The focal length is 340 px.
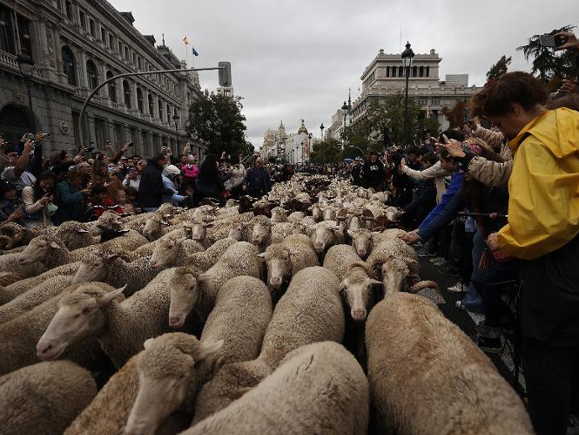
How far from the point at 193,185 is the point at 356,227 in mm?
7568

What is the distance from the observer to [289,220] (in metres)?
7.58

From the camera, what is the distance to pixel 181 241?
4.45 metres

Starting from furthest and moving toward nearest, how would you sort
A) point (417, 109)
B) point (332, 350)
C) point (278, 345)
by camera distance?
point (417, 109)
point (278, 345)
point (332, 350)

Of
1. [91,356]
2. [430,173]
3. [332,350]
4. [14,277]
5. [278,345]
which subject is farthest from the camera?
[430,173]

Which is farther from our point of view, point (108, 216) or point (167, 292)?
point (108, 216)

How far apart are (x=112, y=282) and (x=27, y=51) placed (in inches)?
1184

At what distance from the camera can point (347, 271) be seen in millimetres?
3675

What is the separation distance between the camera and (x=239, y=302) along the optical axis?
3.10 metres

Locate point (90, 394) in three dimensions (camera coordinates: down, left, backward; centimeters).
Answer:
(110, 123, -218)

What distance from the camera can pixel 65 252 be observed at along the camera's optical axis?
4.48 meters

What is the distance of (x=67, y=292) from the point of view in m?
3.06

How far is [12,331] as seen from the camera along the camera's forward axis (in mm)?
2588

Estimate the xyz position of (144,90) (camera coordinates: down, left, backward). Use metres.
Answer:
(-18.05, 20.56, -49.56)

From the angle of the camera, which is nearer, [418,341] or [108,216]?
[418,341]

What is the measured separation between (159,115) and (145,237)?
5643 centimetres

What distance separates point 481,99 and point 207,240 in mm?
4553

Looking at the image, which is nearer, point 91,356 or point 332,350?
point 332,350

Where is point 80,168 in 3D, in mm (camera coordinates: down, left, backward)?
(-1059, 4521, -7630)

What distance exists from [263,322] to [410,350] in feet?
4.40

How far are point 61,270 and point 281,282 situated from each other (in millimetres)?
2474

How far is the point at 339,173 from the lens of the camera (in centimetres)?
3389

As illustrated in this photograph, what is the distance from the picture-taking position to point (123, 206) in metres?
8.19
